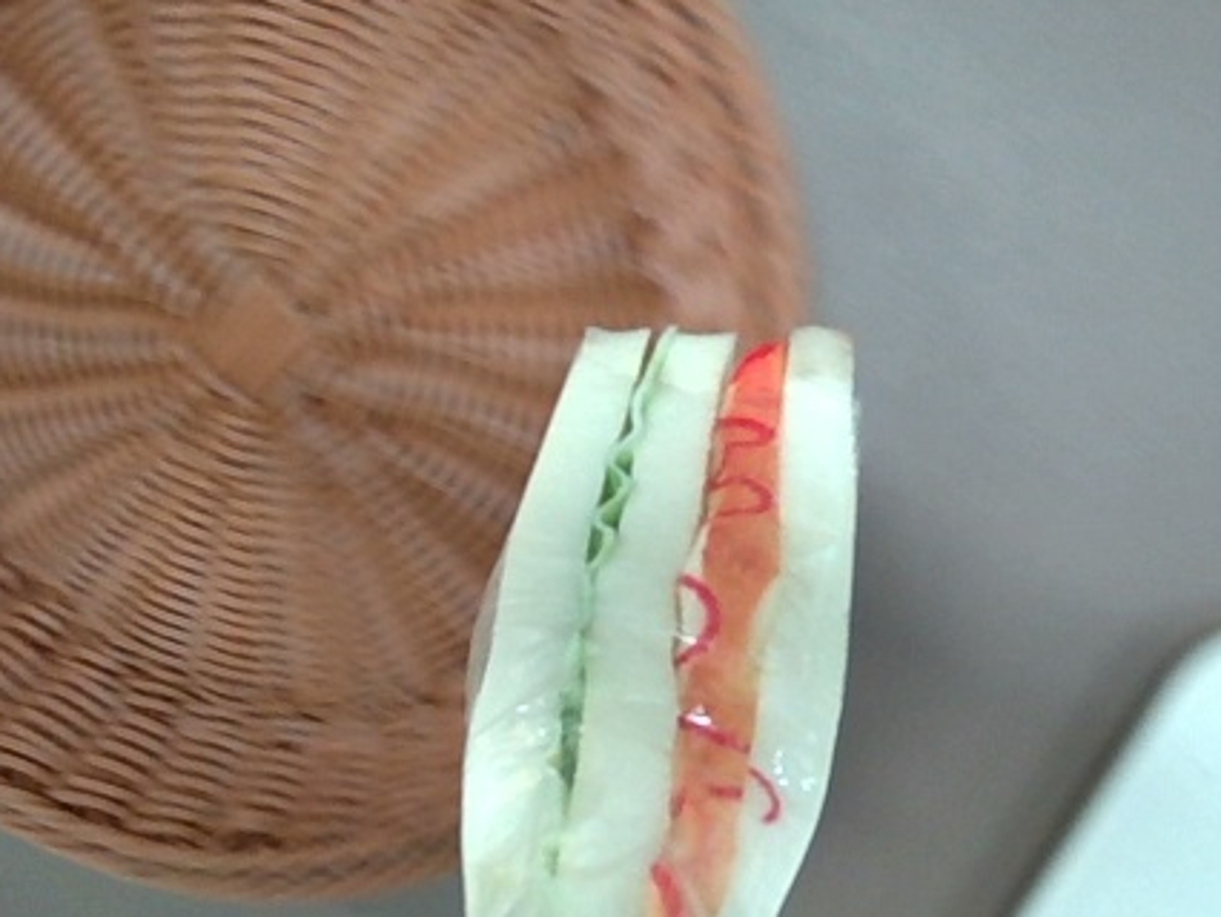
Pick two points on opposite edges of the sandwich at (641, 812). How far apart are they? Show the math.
True size: about 4.1 cm
Opposite edges: (463, 797), (814, 827)
Apparent size = sqrt((814 - 463)^2 + (827 - 797)^2) = 352 px
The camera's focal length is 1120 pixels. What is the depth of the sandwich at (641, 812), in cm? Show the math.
Distance = focal length * true size / apparent size = 1120 * 4.1 / 352 = 13.0 cm
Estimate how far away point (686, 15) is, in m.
0.236
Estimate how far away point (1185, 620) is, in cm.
31.7
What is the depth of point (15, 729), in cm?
31.3
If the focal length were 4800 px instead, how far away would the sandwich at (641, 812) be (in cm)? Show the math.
Distance = focal length * true size / apparent size = 4800 * 4.1 / 352 = 55.9 cm
